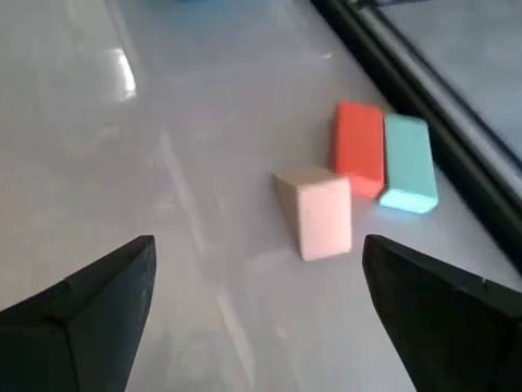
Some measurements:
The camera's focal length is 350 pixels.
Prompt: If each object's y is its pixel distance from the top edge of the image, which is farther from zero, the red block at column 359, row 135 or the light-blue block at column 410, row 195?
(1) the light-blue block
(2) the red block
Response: 1

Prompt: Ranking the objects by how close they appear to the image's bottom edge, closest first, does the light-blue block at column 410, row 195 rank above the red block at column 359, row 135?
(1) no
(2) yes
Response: 2

